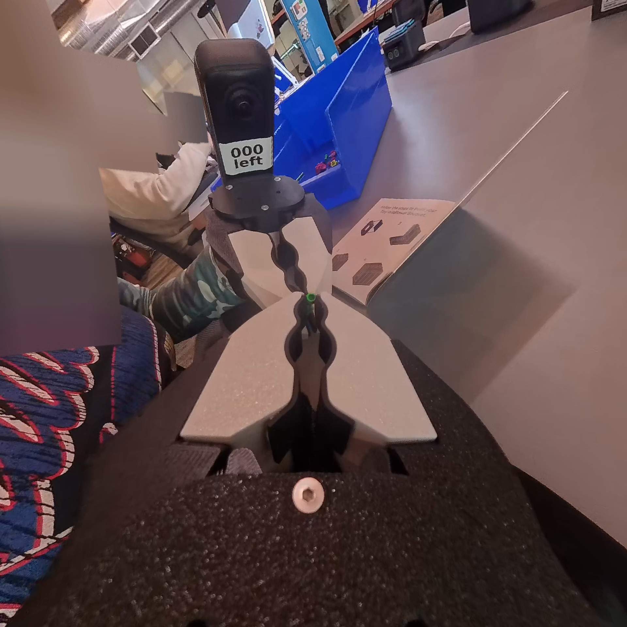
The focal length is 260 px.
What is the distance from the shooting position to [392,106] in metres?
0.46

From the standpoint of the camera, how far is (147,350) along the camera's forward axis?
0.24 m

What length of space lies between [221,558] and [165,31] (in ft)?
23.07

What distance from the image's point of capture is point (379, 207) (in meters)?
0.30

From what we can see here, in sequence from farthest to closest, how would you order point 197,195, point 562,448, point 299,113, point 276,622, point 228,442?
1. point 197,195
2. point 299,113
3. point 562,448
4. point 228,442
5. point 276,622

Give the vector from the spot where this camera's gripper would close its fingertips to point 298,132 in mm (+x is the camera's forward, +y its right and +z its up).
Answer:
(396, -29, 365)

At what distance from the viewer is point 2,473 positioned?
13.4cm

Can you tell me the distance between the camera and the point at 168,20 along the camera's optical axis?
441.8 cm

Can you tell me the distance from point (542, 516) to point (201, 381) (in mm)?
127

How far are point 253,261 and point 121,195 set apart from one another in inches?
37.54

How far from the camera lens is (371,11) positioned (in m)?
2.00

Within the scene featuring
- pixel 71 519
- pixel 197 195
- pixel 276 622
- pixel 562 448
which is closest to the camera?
pixel 276 622

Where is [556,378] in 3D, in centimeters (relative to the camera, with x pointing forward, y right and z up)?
(12.5, 11.6, -3.1)

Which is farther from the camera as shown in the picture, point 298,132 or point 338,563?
point 298,132

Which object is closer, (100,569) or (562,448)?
(100,569)

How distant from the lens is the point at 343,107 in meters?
0.29

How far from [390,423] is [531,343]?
4.75 inches

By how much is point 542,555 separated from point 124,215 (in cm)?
115.9

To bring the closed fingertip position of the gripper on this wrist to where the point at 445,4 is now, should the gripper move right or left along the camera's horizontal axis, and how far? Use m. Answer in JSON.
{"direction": "right", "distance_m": 0.866}

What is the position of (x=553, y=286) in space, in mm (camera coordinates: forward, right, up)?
(150, 136, 15)

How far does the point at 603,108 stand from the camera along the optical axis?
20.2cm

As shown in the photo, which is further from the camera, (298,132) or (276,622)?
(298,132)

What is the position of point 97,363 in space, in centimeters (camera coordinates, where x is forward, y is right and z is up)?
(20.2, -16.5, -3.8)

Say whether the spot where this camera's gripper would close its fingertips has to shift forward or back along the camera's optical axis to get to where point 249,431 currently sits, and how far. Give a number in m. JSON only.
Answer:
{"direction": "back", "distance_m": 0.080}

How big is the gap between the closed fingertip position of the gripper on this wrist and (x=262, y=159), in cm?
13.7

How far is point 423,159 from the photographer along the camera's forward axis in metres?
0.30

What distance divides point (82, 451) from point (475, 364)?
23.9 cm
